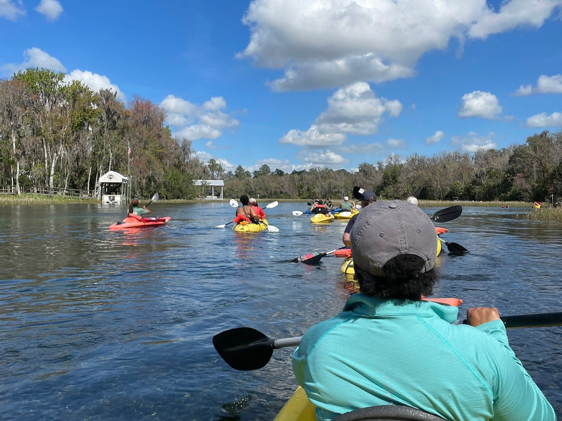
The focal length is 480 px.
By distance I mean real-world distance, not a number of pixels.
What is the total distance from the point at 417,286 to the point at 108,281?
7.45 metres

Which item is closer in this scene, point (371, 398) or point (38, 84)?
point (371, 398)

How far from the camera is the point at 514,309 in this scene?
6.34 m

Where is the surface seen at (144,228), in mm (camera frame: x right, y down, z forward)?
(-5442, 742, 19356)

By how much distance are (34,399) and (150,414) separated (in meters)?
0.93

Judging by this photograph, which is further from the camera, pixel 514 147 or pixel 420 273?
pixel 514 147

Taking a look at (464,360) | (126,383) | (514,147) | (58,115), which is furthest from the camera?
(514,147)

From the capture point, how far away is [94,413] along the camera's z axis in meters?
3.44

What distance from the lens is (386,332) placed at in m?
1.60

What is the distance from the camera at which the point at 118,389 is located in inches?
151

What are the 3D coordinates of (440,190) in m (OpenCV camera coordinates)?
(25.33, -3.11, 77.14)

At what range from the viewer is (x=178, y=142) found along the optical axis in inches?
2758

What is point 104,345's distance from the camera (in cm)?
482

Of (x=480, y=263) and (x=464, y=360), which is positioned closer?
(x=464, y=360)

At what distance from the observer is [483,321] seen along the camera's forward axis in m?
1.98

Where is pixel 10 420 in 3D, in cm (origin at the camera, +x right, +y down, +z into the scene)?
(-185, 144, 332)

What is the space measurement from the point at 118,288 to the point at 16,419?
435 cm

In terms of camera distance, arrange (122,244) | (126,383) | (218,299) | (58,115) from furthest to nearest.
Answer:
(58,115) → (122,244) → (218,299) → (126,383)

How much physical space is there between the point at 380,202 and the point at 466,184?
78406mm

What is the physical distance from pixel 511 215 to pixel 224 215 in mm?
19371

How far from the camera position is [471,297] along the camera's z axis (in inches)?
281

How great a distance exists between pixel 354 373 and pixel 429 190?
81.2 m

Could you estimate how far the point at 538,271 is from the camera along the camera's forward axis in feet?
31.0
